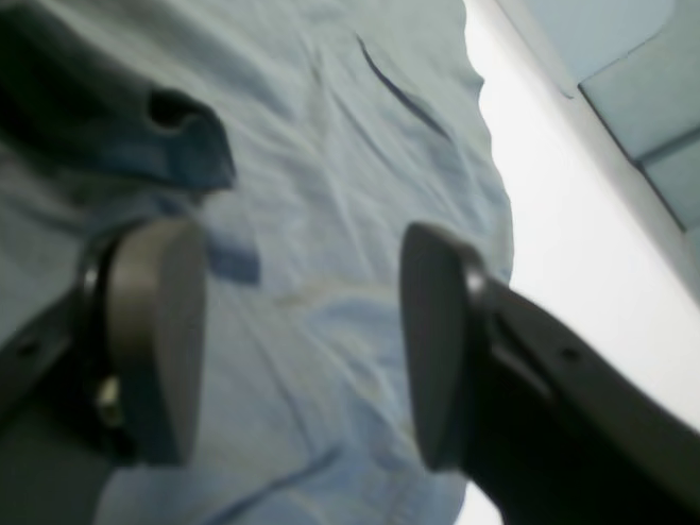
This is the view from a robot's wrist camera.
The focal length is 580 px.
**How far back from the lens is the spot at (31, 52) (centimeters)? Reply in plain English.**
Maybe 15.0 cm.

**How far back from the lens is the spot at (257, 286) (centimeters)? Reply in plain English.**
Maybe 21.2 cm.

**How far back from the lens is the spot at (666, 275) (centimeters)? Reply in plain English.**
Maybe 56.7 cm.

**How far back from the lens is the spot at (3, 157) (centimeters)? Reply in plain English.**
Maybe 15.7 cm.

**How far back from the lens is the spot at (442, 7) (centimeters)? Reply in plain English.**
Maybe 43.6 cm.

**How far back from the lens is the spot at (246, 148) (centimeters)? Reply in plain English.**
Maybe 23.8 cm.

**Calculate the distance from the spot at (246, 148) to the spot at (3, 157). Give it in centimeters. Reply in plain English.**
I'd say 9.9 cm.

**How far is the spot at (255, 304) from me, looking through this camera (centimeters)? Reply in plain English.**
Depth: 20.8 cm.

